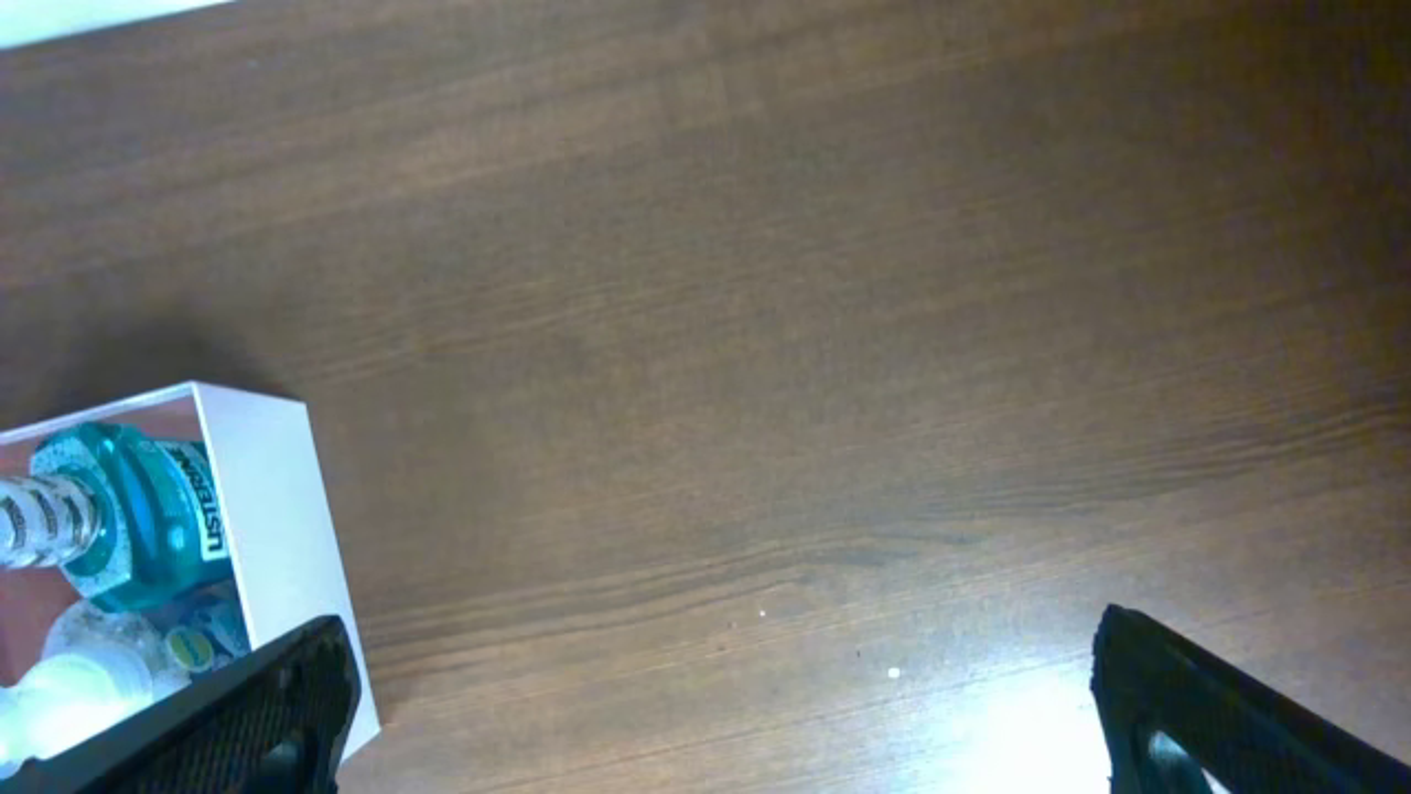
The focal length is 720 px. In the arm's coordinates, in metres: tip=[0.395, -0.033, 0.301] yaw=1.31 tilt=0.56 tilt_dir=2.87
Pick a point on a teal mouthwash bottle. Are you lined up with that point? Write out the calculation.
Teal mouthwash bottle: pixel (111, 517)
Where the gripper would land: (695, 531)
Gap right in the image ≈ -0.229 m
Gap up in the image ≈ 0.009 m
Image right, in the arm's axes = (cos(yaw), sin(yaw)) = (cos(1.31), sin(1.31)) = (0.258, 0.966)
Image up, in the arm's axes = (-sin(yaw), cos(yaw)) = (-0.966, 0.258)
Move = gap right · image right + gap up · image up = -0.229 · (0.258, 0.966) + 0.009 · (-0.966, 0.258) = (-0.068, -0.219) m
New position = tip + move = (0.395, -0.033) + (-0.068, -0.219) = (0.327, -0.252) m
Distance to move = √((-0.068)² + (-0.219)²) = 0.229 m
Lined up (within 0.02 m)? 0.229 ≥ 0.02, so no
